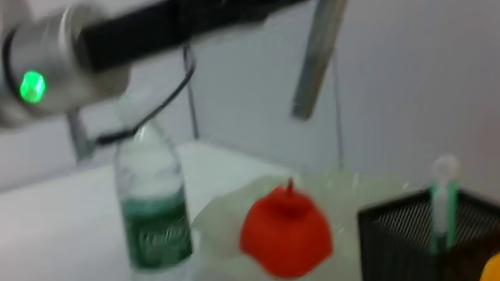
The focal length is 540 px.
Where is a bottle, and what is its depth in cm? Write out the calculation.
Location: (147, 166)
Endpoints: (123, 215), (185, 205)
Size in pixels = √((185 − 123)² + (215 − 205)²) = 63 px
Real size ≈ 5.4 cm
Depth = focal length × real size / size in pixels = 540 × 5.4 / 63 = 46.3 cm
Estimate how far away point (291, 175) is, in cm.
77.2
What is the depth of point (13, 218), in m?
0.750
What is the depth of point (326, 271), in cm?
42.5
